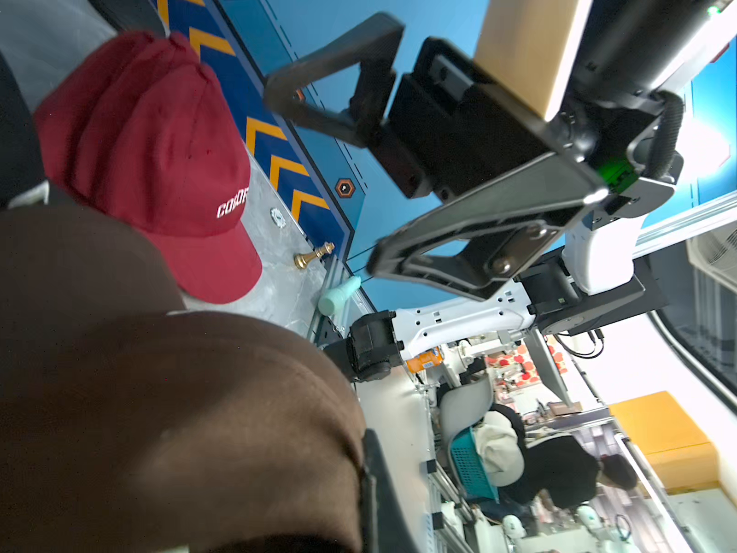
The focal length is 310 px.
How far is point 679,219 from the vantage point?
0.683 metres

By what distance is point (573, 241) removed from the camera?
33.4 cm

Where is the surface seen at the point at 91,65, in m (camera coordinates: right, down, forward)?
(-0.237, -0.169, 0.253)

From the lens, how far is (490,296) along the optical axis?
0.153 metres

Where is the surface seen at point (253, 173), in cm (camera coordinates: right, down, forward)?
(-21.5, -18.0, 56.7)

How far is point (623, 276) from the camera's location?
1.250ft

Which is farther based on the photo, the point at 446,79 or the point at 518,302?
the point at 518,302

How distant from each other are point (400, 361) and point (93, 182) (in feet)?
1.329

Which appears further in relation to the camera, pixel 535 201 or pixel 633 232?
pixel 633 232

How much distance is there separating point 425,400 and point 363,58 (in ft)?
3.311

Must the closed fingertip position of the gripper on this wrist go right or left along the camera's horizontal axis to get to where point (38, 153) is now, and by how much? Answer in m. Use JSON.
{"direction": "left", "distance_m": 0.164}

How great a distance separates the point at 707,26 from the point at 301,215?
672mm

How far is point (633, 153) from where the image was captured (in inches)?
8.25

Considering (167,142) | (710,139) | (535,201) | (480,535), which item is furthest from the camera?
(480,535)

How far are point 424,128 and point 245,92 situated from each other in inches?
22.98

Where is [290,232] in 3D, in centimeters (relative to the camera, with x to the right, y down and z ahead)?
(-15.7, -8.4, 61.9)

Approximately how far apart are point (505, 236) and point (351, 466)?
10.1 centimetres

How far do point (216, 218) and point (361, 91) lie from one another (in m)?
0.221

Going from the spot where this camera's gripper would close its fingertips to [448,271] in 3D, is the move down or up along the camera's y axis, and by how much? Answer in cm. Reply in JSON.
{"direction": "up", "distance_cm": 5.1}

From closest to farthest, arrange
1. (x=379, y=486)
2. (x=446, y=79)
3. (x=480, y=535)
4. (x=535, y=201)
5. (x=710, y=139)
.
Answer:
(x=379, y=486), (x=535, y=201), (x=446, y=79), (x=710, y=139), (x=480, y=535)

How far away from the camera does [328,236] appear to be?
76.3 cm

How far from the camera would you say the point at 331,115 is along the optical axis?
0.574 ft

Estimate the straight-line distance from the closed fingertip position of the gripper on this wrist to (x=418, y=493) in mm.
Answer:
729

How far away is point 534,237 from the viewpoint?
0.126 meters

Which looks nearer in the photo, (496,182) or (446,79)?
(496,182)

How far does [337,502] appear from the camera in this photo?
2.65 inches

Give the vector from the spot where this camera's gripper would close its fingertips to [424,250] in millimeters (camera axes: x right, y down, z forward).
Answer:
(24, -58, 17)
